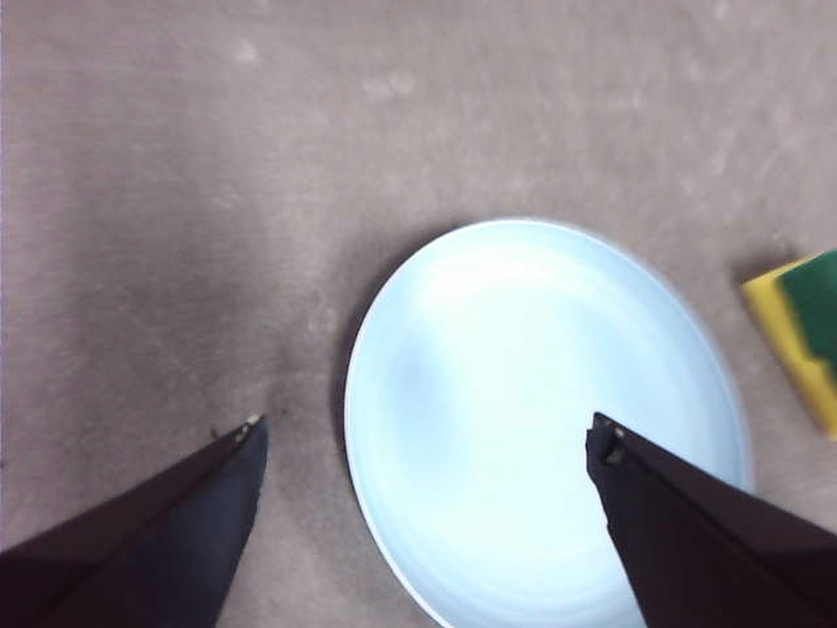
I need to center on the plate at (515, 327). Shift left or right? In the photo, the plate at (515, 327) is found to the right of the gripper.
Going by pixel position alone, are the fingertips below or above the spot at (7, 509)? In the shot, the fingertips are above the spot at (7, 509).
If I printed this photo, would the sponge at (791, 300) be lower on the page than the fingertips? No.
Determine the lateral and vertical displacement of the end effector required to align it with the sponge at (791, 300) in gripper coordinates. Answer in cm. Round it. The in-plane displacement from the gripper axis to the sponge at (791, 300) amounts to 22 cm right and 5 cm down.
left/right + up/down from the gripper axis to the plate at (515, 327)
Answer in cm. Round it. The in-plane displacement from the gripper axis to the plate at (515, 327) amounts to 4 cm right and 4 cm down.
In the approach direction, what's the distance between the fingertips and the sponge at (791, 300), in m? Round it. Projected onto the approach axis, the distance from the fingertips to the sponge at (791, 300) comes to 0.23 m.
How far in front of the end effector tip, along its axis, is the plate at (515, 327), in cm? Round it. The plate at (515, 327) lies ahead of the gripper tips, along the gripper axis, by 17 cm.
